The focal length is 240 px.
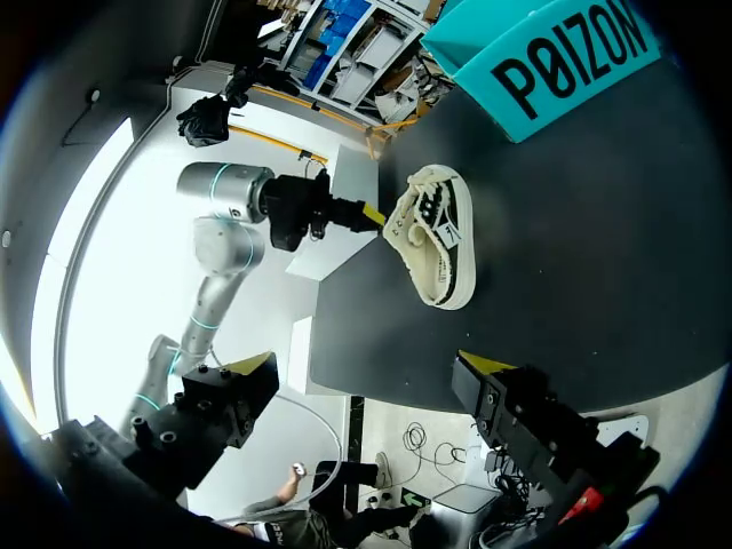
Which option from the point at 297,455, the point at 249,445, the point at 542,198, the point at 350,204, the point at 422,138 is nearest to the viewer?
the point at 542,198

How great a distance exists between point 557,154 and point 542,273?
0.17 m

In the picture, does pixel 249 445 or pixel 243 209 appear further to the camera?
pixel 249 445

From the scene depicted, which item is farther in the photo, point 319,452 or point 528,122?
point 319,452

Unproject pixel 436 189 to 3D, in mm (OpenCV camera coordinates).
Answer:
(104, -125, 339)

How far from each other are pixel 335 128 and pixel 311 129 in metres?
0.25

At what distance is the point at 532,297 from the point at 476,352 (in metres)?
0.10

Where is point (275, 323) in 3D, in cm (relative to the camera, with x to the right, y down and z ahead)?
(-63.7, 35.2, 155.8)

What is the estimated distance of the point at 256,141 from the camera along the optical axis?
177.6 centimetres

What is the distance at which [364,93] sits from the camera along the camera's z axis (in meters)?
1.86

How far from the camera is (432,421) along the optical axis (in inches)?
43.78

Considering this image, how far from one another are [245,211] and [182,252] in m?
1.47

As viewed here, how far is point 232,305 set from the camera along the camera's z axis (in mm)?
1435

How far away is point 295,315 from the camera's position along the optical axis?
165.0cm

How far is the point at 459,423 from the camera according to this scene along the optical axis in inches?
38.09

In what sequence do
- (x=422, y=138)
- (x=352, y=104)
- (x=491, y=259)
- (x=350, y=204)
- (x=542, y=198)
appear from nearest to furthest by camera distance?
(x=542, y=198), (x=491, y=259), (x=350, y=204), (x=422, y=138), (x=352, y=104)

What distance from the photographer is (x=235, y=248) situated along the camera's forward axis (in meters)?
0.37

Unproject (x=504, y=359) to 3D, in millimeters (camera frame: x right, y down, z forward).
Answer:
(166, 106, 243)

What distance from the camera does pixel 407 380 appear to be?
0.38 meters

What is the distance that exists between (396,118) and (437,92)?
35.76 inches

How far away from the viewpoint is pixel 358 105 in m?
2.18

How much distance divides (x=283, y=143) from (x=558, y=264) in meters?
1.65

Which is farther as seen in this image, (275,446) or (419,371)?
(275,446)
